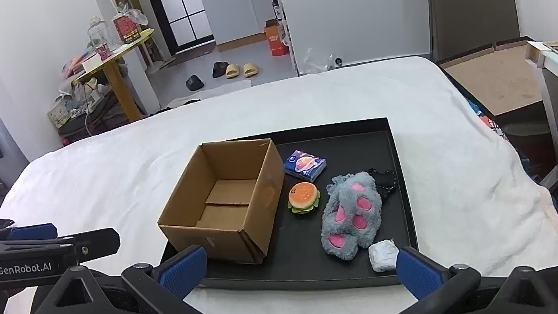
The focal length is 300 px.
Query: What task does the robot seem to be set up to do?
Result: It seems to be set up to pick up the small items and put them in the box.
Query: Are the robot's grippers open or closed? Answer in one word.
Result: Open
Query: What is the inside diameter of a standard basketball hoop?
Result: 18 inches, about 46 cm
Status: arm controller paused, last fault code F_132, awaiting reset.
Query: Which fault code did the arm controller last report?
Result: The last fault code reported was F_132.
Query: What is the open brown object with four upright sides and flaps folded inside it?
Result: It is an open cardboard box.
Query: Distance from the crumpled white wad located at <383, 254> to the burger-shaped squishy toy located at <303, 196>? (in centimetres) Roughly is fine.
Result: 17 centimetres.
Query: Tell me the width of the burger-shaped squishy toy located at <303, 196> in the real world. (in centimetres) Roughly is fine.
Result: 5 centimetres.
